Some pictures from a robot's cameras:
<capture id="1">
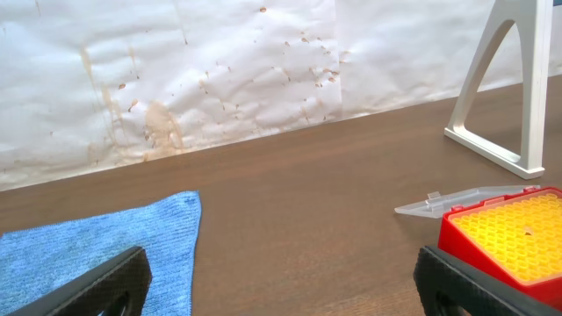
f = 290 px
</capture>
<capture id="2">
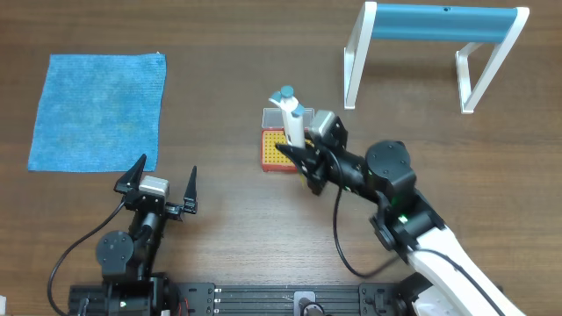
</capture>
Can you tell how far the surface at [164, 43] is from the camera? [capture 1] roughly 52.1 cm
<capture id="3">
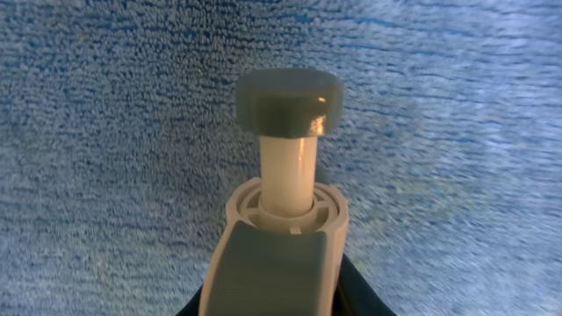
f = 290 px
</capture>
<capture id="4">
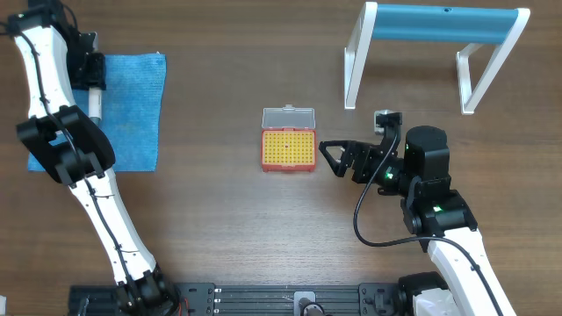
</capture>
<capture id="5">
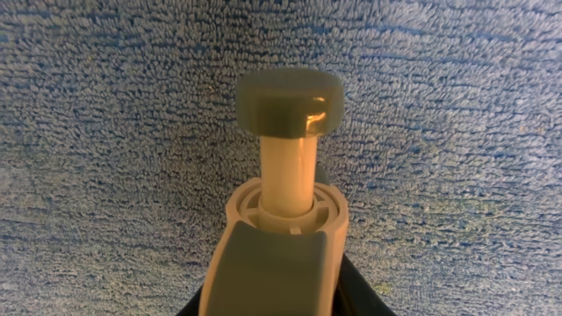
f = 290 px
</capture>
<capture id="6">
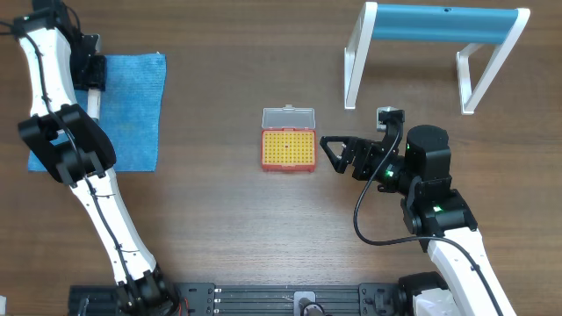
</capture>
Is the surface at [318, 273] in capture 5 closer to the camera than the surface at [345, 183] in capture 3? yes
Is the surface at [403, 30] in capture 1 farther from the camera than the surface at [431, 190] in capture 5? yes
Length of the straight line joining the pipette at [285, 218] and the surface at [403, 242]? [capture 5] roughly 6.6 cm
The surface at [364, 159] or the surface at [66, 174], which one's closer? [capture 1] the surface at [364, 159]
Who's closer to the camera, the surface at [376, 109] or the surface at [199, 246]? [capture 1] the surface at [199, 246]
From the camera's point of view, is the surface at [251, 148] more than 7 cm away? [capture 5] yes
